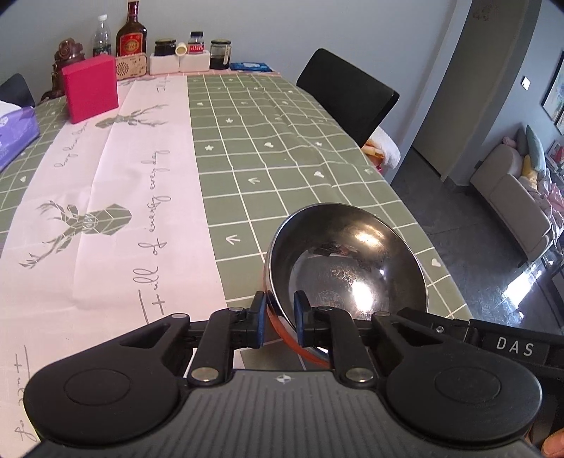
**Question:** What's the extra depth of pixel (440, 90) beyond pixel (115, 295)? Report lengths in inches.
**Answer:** 63.6

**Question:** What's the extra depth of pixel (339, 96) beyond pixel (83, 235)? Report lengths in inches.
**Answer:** 12.8

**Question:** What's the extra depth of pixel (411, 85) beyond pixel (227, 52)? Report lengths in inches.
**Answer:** 13.6

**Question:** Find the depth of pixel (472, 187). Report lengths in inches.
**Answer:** 78.8

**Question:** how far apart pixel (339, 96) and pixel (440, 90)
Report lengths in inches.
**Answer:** 81.6

